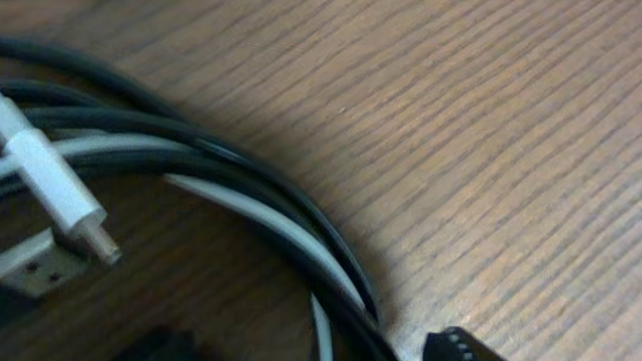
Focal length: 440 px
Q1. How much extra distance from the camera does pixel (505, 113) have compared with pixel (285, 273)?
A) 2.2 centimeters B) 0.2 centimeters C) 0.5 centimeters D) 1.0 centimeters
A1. A

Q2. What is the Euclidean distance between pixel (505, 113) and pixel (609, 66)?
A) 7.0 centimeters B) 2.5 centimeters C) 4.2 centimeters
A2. C

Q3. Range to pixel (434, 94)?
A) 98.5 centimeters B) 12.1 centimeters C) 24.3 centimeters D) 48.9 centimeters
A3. B

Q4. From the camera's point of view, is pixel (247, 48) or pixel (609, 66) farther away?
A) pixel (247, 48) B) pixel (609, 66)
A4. B

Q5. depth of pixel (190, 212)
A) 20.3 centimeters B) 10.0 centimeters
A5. B

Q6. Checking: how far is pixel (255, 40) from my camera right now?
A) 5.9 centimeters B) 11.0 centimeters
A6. B

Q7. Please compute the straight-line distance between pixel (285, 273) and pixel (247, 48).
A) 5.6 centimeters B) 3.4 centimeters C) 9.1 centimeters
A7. A

